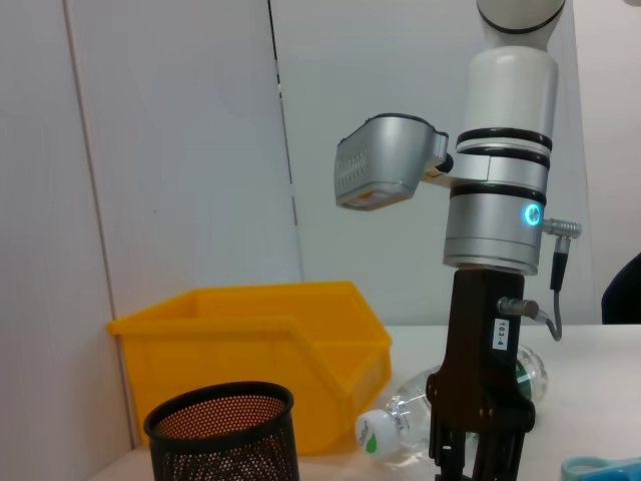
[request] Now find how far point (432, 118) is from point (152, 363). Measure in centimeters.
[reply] 50.8 centimeters
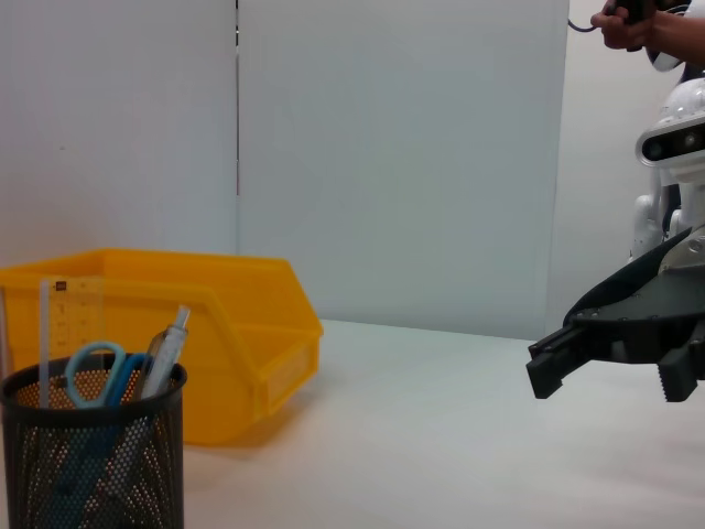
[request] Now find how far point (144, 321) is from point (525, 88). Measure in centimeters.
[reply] 53.4 centimeters
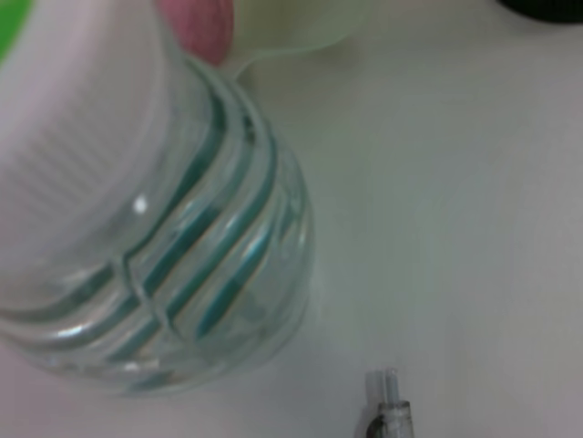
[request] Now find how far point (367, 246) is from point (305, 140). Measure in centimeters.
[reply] 4.9 centimeters
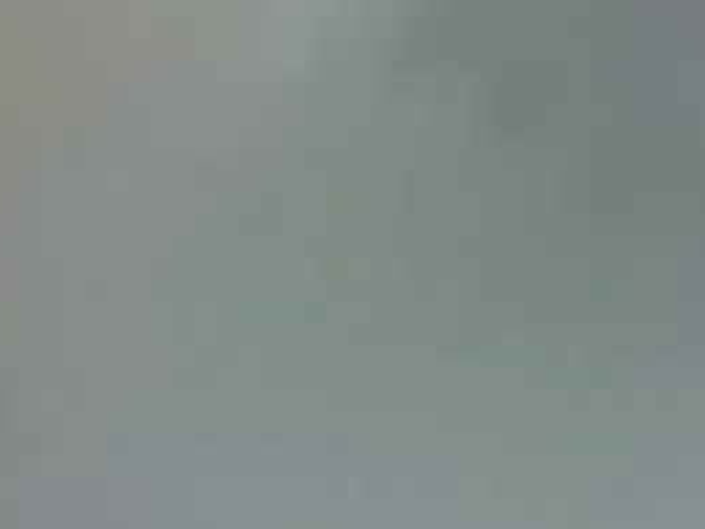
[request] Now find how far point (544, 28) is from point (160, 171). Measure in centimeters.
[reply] 7.1 centimeters
